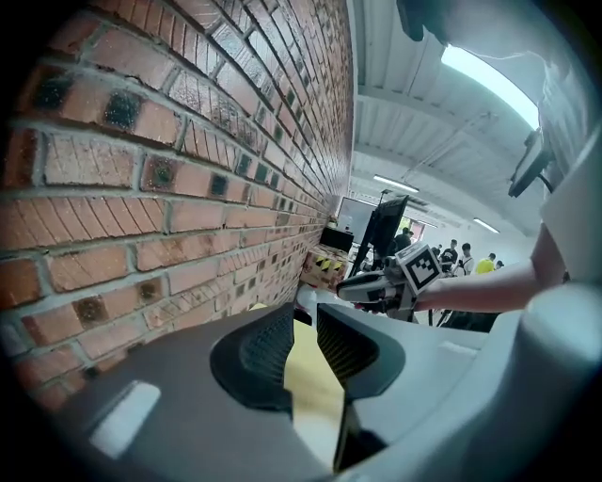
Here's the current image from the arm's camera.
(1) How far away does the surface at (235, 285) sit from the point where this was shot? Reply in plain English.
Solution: Roughly 1.3 feet.
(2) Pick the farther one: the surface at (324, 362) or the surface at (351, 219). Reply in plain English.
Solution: The surface at (351, 219), it's more distant.
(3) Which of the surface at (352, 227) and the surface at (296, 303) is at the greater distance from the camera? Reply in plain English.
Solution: My answer is the surface at (352, 227).
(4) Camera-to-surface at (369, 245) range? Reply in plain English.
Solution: Around 6.6 feet.
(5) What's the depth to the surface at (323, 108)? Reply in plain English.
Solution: About 1.8 feet.
